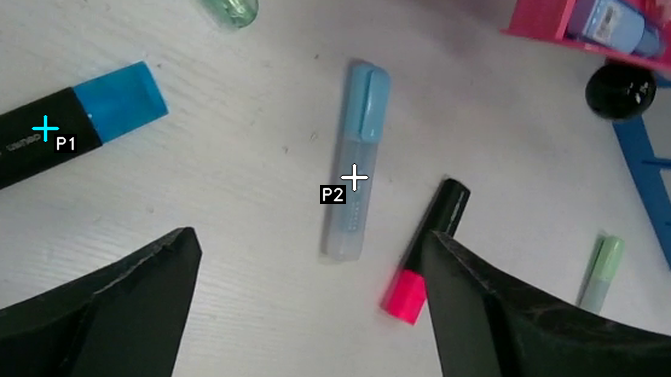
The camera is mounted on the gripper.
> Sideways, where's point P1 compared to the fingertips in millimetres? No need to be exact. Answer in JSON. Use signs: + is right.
{"right_mm": -108}
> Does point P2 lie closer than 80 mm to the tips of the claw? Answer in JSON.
{"answer": false}
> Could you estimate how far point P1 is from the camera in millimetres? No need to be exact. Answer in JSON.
{"answer_mm": 190}
